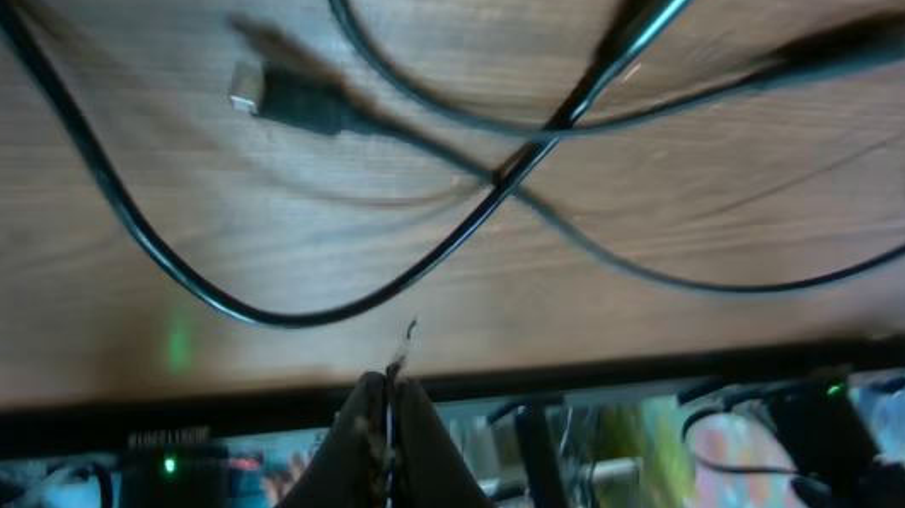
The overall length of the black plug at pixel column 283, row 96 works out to 4 cm.
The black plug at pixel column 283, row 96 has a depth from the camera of 13 cm.
